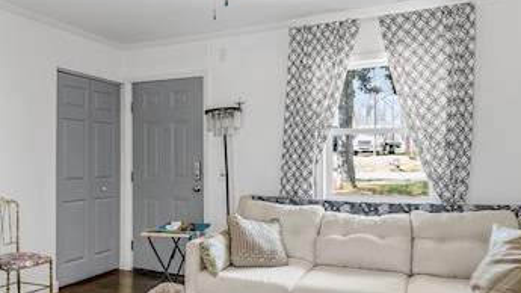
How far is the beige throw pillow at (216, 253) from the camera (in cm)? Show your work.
Opposite edges: (214, 233), (214, 276)
Physical size ~ 30.6 cm
Apparent size = 276 - 233 = 43 px
Focal length ~ 470 px
Distance = focal length * physical size / apparent size = 470 * 30.6 / 43 = 334.5 cm
